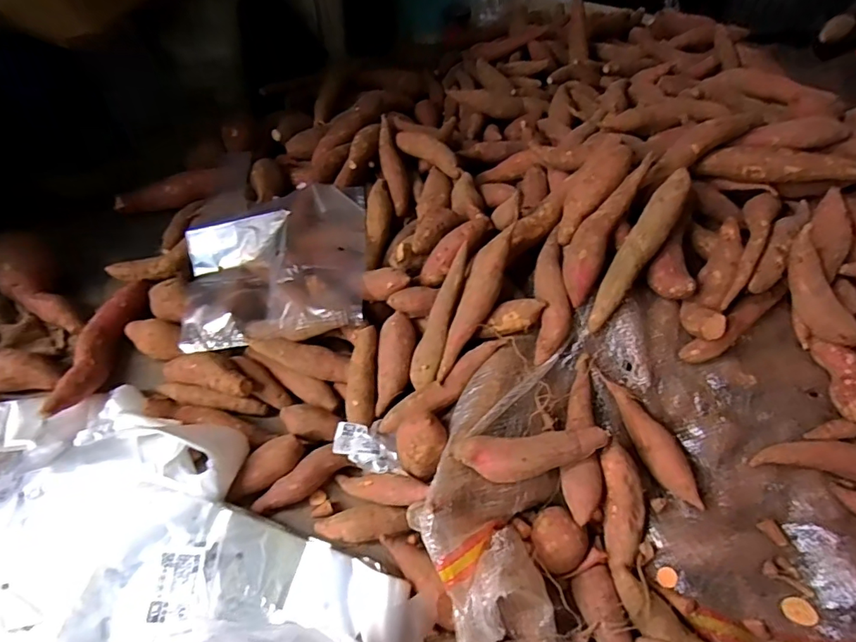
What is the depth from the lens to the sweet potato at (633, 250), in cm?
48.1
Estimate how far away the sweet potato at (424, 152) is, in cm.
67.0
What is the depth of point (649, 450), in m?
0.442
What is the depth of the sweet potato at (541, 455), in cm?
42.1
